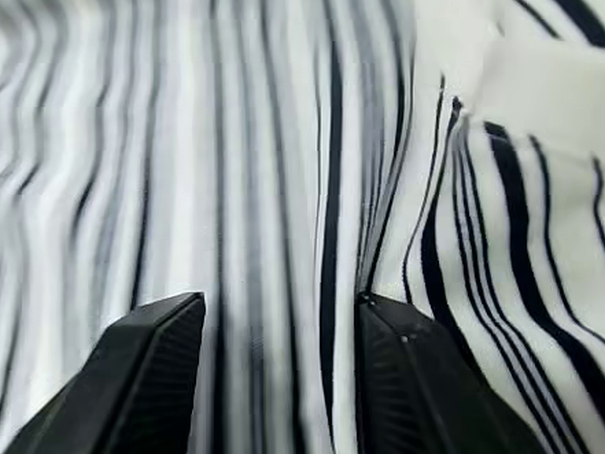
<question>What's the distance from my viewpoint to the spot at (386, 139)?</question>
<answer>0.116 metres</answer>
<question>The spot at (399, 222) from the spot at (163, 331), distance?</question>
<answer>0.061 metres</answer>
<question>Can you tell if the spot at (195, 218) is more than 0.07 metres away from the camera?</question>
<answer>Yes</answer>
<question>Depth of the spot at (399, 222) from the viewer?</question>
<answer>0.104 metres</answer>
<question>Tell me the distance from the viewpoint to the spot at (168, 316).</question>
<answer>0.076 metres</answer>
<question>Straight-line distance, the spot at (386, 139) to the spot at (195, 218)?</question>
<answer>0.058 metres</answer>
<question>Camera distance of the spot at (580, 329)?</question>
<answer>0.084 metres</answer>
